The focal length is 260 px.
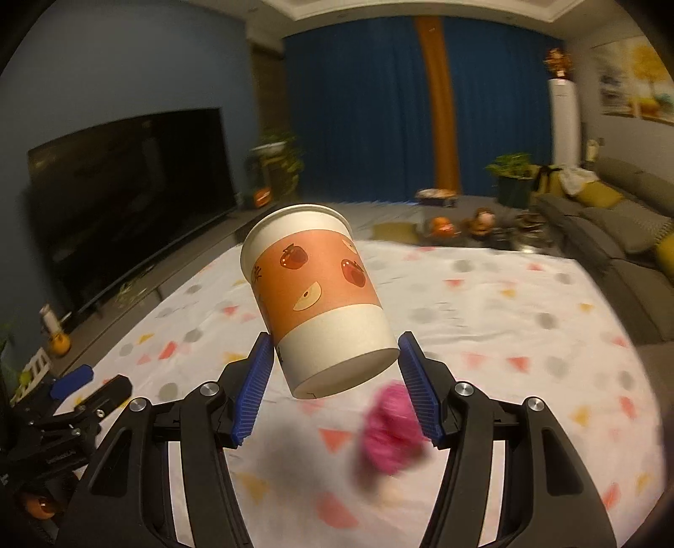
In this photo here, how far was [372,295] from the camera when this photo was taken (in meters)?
0.109

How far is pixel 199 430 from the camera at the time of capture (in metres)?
0.054

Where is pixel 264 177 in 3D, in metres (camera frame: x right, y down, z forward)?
(-0.629, -0.881, 2.147)

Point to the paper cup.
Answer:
(317, 295)

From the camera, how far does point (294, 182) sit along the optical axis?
2.269 m

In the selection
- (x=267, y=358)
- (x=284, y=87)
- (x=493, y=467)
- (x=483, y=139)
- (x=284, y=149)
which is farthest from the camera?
(x=284, y=87)

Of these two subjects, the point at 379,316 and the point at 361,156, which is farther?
the point at 361,156

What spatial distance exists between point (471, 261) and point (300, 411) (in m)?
0.362

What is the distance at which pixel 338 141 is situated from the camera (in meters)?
2.919

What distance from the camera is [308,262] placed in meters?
0.110

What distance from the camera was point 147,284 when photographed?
1094 mm

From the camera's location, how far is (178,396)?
23.7 centimetres

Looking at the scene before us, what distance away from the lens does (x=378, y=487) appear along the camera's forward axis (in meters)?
0.148

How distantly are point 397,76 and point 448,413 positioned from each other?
10.860ft

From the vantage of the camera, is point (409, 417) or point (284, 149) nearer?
point (409, 417)

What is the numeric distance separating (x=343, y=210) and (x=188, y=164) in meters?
1.936

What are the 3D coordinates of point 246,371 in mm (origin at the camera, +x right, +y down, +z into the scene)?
(-32, 34, 85)

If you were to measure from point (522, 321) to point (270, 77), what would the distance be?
133.15 inches
